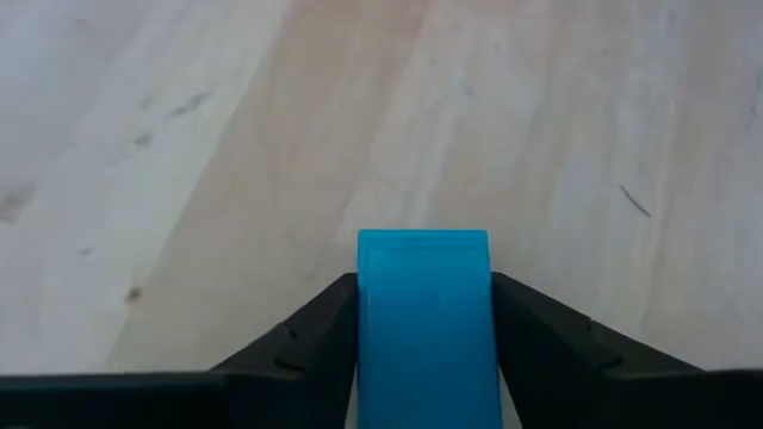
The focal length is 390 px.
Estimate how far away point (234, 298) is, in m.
0.11
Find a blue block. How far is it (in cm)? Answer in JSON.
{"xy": [427, 367], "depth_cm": 9.1}
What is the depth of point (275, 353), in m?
0.06
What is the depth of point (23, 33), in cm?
13.5
